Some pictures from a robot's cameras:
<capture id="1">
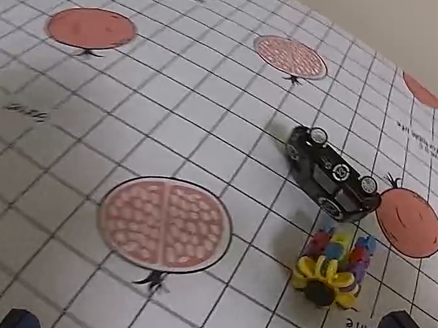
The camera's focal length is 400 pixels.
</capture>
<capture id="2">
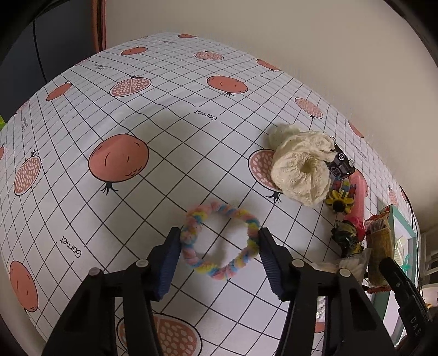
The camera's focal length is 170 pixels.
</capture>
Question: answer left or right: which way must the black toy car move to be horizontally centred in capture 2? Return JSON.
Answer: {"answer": "left"}

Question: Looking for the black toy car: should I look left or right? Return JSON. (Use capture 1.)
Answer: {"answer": "right"}

